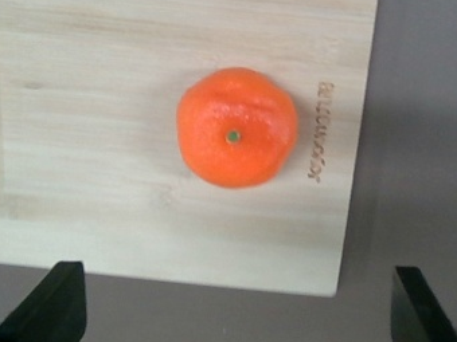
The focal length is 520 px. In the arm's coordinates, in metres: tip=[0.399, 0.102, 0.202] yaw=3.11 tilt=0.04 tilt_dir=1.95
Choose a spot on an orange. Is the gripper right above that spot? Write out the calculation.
Orange: pixel (235, 116)
Where the gripper would land: (250, 174)
Offset right in the picture ~ -0.008 m
Offset up in the picture ~ 0.036 m
Picture right, in the arm's axes = (cos(yaw), sin(yaw)) = (cos(3.11), sin(3.11)) = (-1.000, 0.032)
Picture up, in the arm's axes = (-sin(yaw), cos(yaw)) = (-0.032, -1.000)
Move = offset right * picture right + offset up * picture up = -0.008 * (-1.000, 0.032) + 0.036 * (-0.032, -1.000) = (0.007, -0.036) m
Goal = tip + move = (0.399, 0.102) + (0.007, -0.036) = (0.406, 0.066) m
Length of the move = sqrt(0.007**2 + (-0.036)**2) = 0.037 m
Lined up (within 0.02 m)? 0.037 >= 0.02, so no
